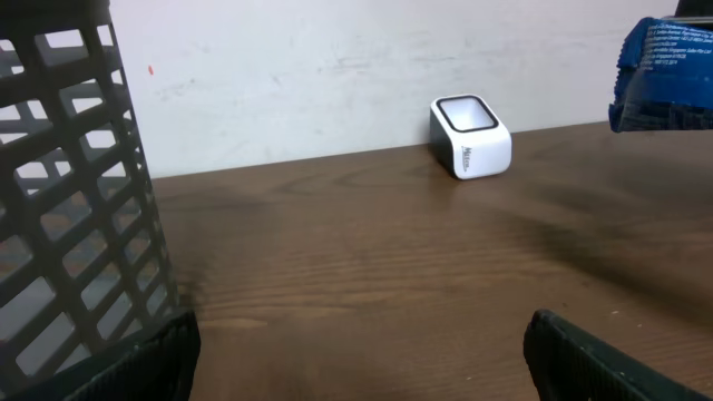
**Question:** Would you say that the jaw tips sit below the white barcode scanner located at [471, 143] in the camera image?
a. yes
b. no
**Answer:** a. yes

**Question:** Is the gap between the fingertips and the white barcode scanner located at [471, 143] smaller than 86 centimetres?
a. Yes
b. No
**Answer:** a. Yes

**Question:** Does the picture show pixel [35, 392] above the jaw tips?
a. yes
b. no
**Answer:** b. no

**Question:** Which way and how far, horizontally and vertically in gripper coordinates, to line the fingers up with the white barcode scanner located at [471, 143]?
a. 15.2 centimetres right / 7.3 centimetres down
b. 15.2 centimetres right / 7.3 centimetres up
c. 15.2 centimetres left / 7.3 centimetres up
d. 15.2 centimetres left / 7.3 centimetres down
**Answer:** a. 15.2 centimetres right / 7.3 centimetres down

